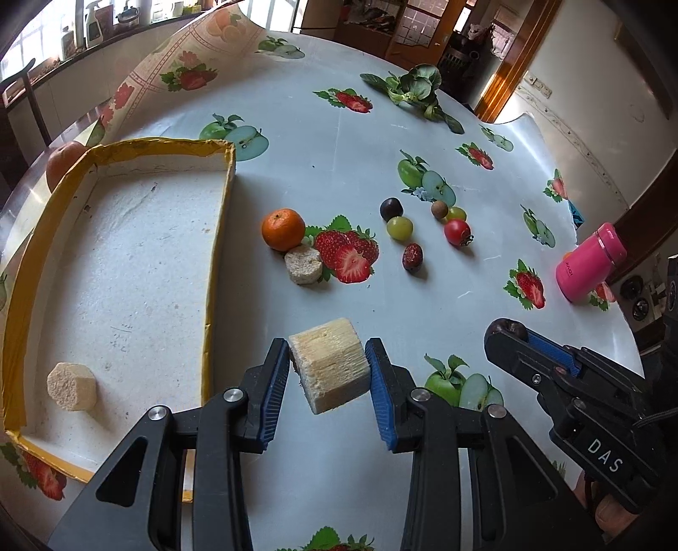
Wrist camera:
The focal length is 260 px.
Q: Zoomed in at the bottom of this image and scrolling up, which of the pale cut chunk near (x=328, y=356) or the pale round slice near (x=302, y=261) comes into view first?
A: the pale cut chunk
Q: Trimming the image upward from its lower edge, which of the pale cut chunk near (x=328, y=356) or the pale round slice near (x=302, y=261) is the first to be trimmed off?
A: the pale cut chunk
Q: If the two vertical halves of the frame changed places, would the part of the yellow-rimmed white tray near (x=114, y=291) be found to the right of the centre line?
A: yes
